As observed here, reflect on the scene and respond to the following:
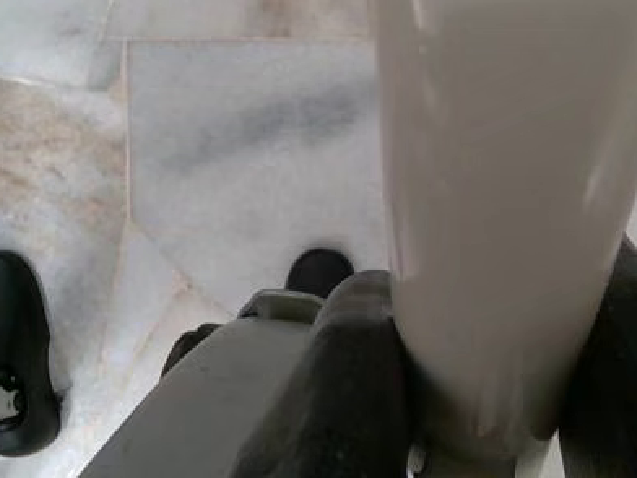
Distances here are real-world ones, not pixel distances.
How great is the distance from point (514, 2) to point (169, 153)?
0.61m

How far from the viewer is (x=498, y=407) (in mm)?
69

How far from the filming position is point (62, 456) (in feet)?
2.25

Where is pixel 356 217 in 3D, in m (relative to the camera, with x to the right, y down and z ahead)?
(0.039, -0.022, 0.655)

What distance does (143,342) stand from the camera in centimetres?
67.3

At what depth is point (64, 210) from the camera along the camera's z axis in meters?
0.66

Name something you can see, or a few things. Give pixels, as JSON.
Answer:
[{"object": "cream handle", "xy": [530, 147]}]

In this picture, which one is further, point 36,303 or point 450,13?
point 36,303

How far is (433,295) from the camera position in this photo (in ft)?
0.21

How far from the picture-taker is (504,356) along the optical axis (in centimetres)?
6.5

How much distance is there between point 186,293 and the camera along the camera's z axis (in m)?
0.67

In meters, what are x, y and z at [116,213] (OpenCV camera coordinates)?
(-0.197, -0.025, 0.662)

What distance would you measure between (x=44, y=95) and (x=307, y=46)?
0.844 ft

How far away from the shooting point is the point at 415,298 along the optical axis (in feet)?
0.22

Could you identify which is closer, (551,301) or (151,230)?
(551,301)

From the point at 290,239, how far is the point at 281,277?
0.04 meters

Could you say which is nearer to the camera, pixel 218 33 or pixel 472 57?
pixel 472 57
